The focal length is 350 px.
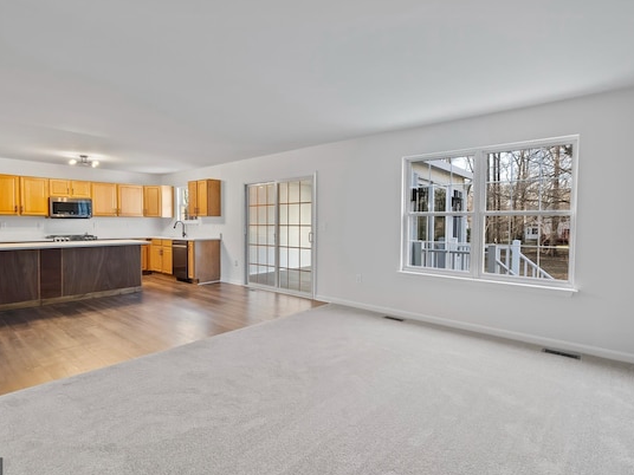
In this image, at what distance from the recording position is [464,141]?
416 cm

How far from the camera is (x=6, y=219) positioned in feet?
20.8

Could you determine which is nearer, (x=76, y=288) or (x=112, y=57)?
(x=112, y=57)

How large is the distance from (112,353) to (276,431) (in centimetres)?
197

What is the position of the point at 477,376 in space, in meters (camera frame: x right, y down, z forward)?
(1.28, 1.11, 2.89)

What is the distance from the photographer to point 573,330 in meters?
3.57

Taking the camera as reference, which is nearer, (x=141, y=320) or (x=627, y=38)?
(x=627, y=38)

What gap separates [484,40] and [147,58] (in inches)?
94.2

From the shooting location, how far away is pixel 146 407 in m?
2.26

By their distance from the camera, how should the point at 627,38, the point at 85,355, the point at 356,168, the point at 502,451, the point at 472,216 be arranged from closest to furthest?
the point at 502,451
the point at 627,38
the point at 85,355
the point at 472,216
the point at 356,168

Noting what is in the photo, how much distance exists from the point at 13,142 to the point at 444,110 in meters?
5.92

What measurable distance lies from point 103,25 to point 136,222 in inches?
276

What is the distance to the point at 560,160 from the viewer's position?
146 inches

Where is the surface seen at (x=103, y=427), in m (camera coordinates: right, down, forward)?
(-1.26, 1.12, 2.02)

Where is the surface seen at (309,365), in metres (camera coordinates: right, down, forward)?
(-0.07, 1.09, 2.99)

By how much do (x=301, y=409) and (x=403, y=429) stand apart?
0.64 m

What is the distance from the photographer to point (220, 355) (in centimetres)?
317

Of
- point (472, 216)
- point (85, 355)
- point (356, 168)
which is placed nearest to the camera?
point (85, 355)

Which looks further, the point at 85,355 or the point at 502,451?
the point at 85,355

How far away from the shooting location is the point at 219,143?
17.2 feet

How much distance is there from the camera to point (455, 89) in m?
3.22

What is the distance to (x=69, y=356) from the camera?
3055 mm

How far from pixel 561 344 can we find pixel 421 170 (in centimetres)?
244
